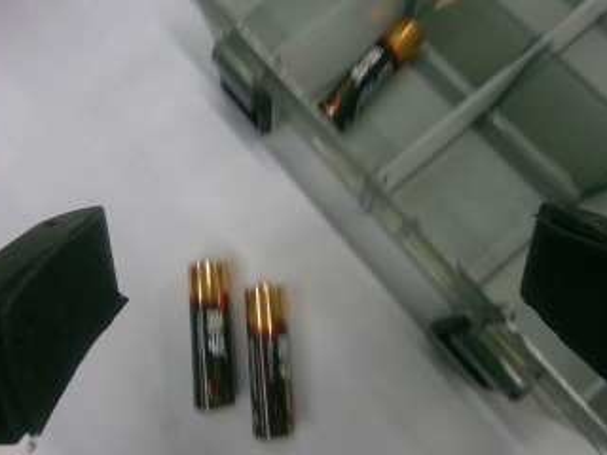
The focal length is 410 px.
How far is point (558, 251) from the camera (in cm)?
7.7
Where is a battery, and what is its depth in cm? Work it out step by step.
Location: (266, 327)
Edge pixels: (248, 362), (288, 359)
Size in the image = sqrt((288 - 248)^2 + (362 - 359)^2) = 40 px
Real size: about 1.3 cm
Distance from the camera = focal length * real size / size in the image = 410 * 1.3 / 40 = 13.3 cm
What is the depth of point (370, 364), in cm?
14.5
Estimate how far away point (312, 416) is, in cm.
14.3
